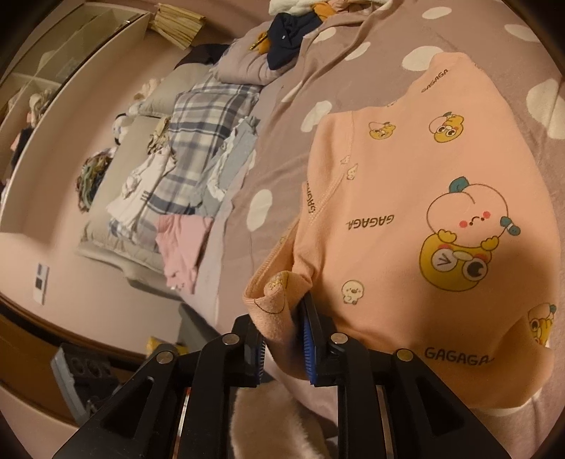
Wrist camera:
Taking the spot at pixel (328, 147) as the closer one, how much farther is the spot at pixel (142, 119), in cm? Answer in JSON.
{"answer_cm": 60.4}
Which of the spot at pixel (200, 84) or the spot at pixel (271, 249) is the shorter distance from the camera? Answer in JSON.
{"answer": "spot at pixel (271, 249)"}
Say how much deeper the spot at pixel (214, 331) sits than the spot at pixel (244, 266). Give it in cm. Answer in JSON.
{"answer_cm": 12.7}
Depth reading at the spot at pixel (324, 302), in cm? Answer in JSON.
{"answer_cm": 11.7}
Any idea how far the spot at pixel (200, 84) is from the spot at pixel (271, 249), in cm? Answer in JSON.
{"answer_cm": 84.9}
